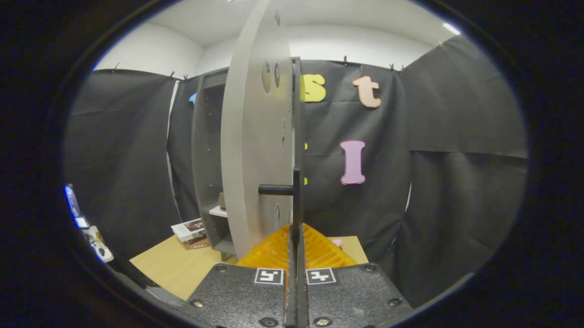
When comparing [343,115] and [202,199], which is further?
[343,115]

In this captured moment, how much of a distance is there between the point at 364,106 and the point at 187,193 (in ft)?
4.85

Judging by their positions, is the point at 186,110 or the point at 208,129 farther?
the point at 186,110

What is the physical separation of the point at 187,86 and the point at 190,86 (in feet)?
0.17

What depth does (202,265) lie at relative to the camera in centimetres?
52.3

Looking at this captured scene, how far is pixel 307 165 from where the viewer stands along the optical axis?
3.298 ft

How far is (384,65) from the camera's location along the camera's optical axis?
34.59 inches

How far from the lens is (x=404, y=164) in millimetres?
917

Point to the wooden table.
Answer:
(172, 266)

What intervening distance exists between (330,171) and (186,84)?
152.5 centimetres

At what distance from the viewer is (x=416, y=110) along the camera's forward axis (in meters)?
0.79

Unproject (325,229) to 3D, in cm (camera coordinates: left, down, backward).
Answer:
(-23.6, 53.5, -103.8)

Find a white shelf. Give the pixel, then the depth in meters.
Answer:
(219, 212), 0.559 meters

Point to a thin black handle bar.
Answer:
[276, 190]

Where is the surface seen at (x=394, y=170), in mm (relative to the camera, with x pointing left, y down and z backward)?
(-701, 45, -937)

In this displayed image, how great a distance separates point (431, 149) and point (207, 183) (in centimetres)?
121.5

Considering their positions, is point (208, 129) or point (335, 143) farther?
point (335, 143)

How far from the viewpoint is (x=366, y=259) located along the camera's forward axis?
1.921ft

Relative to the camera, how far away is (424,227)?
69.3 centimetres

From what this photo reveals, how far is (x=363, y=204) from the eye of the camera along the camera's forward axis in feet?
3.25

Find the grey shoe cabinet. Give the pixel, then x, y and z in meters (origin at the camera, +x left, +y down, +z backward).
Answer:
(206, 147), at (0.340, -0.078, -0.571)
